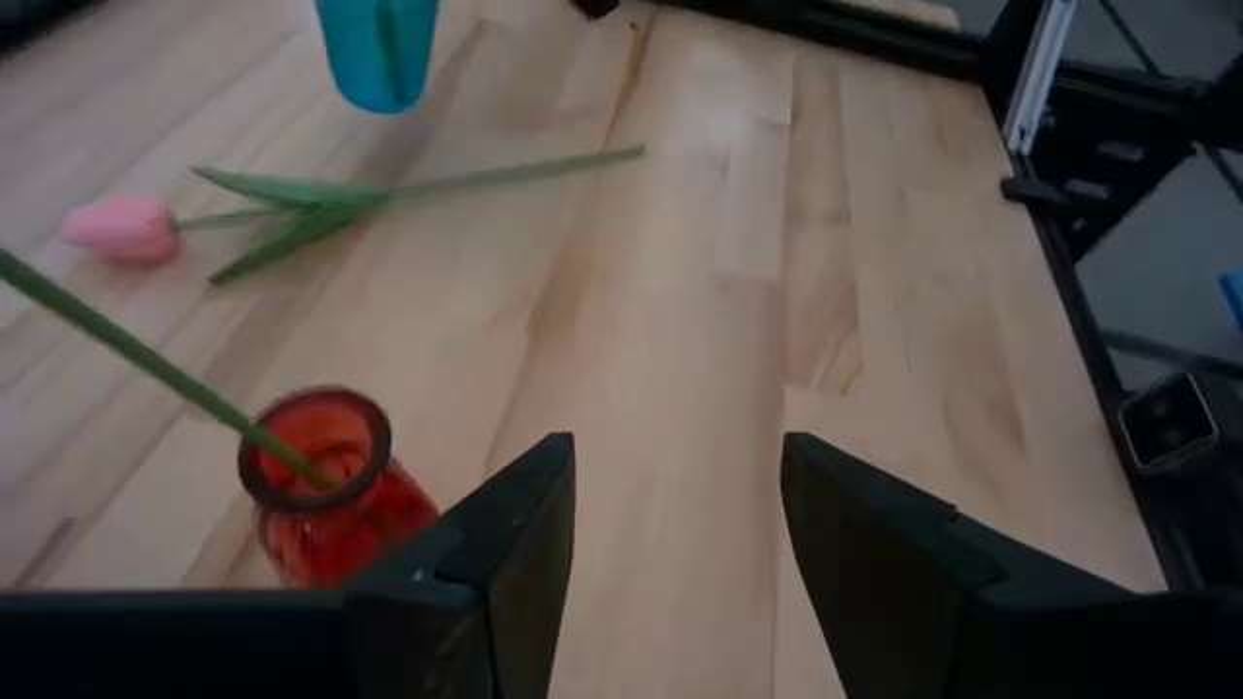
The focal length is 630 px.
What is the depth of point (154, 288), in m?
0.317
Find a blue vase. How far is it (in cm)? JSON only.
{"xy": [399, 37], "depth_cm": 36.1}
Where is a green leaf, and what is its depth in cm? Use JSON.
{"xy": [317, 222], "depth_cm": 35.3}
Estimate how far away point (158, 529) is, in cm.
24.7
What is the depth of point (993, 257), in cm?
44.9
